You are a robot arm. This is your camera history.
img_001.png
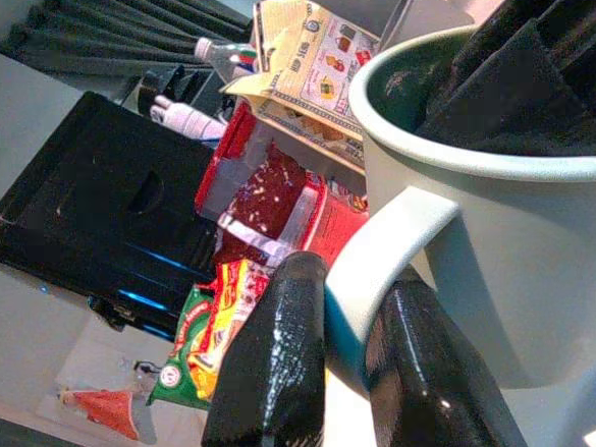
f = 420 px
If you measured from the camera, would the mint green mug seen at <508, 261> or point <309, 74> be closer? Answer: The mint green mug seen at <508, 261>.
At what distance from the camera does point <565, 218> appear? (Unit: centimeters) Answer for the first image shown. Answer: About 8.5 centimeters.
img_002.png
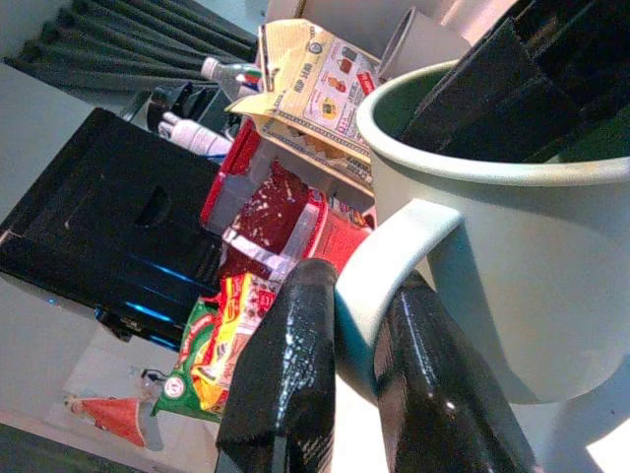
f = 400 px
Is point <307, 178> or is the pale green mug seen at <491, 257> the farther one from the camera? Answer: Point <307, 178>.
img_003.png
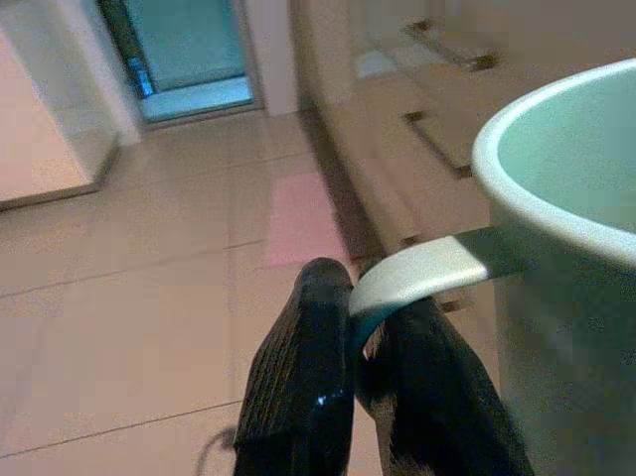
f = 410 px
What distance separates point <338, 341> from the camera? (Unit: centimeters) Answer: About 6.4 centimeters.
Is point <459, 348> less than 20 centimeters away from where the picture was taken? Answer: Yes.
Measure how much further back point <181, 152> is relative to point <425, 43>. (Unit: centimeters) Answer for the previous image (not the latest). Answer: About 22.6 centimeters.
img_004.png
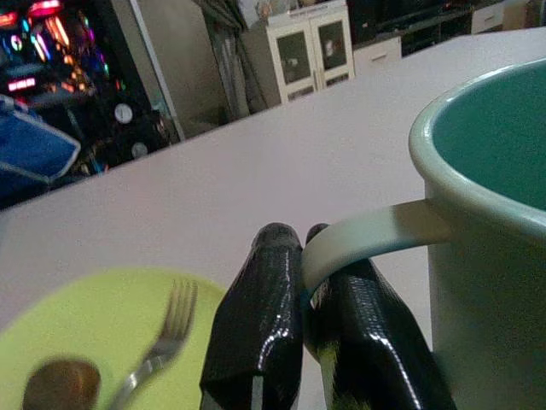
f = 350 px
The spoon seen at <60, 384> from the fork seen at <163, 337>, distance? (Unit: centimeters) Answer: About 6.7 centimeters.
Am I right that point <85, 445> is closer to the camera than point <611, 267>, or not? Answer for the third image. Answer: No.
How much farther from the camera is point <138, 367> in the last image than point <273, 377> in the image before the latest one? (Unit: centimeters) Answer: 16.3 centimeters.
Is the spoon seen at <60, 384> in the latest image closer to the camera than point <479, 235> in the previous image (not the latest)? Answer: No.
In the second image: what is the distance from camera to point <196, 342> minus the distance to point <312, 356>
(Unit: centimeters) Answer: About 46.4 centimeters.
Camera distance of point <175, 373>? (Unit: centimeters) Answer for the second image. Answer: About 50.9 centimeters.
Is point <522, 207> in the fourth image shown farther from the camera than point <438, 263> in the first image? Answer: No.
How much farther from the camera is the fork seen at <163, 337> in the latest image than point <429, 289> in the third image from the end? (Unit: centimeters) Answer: 16.1 centimeters.
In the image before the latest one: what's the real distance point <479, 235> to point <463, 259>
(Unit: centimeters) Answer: About 0.8 centimeters.
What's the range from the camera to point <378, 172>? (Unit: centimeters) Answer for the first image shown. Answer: About 11.2 centimeters.
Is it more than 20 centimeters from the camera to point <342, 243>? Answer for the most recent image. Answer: No.
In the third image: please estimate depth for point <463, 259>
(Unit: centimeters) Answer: About 7.5 centimeters.
